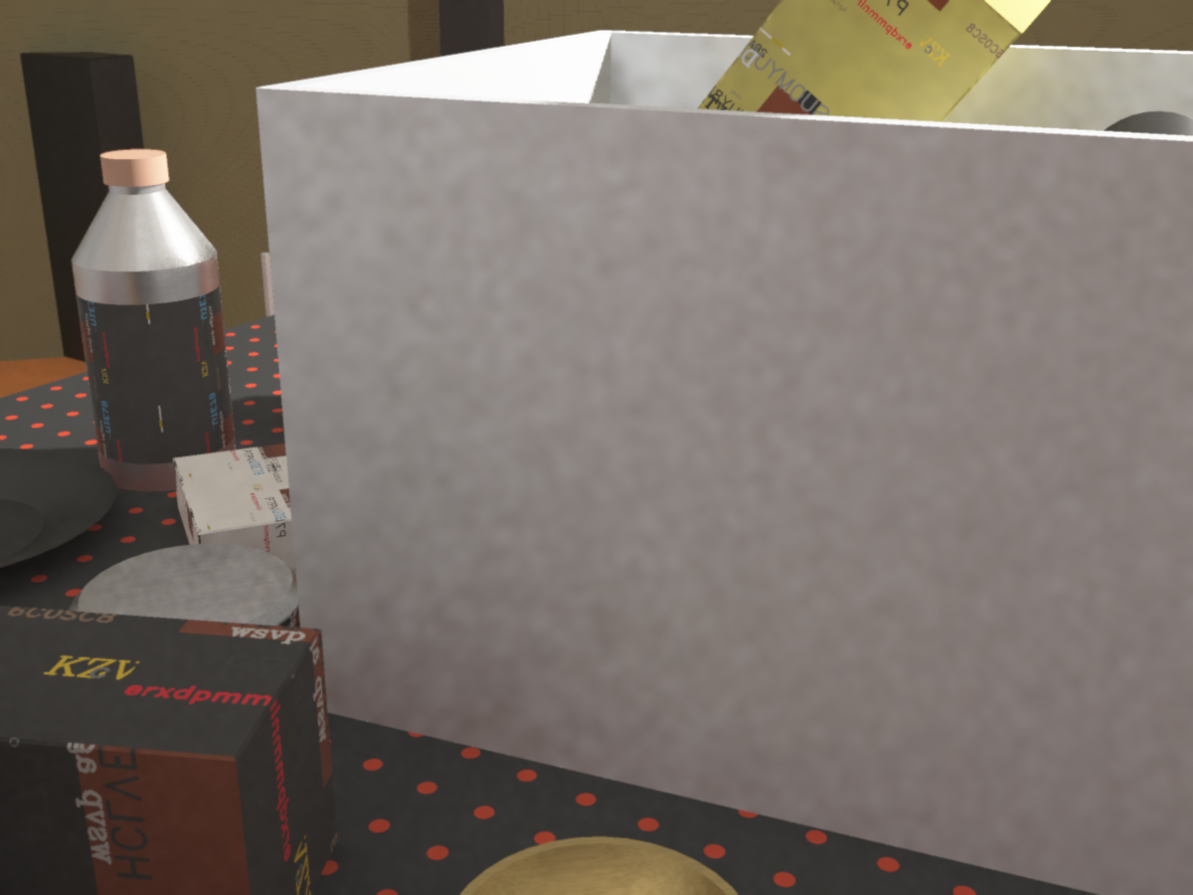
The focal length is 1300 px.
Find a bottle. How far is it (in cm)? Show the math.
Location: (151, 328)
Opposite edges: (132, 150), (169, 489)
Span in the image = sqrt((169 - 132)^2 + (489 - 150)^2) = 341 px
True span ≈ 16.8 cm
Depth = focal length * true span / span in the image = 1300 * 16.8 / 341 = 64.0 cm
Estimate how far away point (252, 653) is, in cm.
36.3
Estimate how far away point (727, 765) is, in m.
0.418
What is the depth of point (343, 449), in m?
0.430
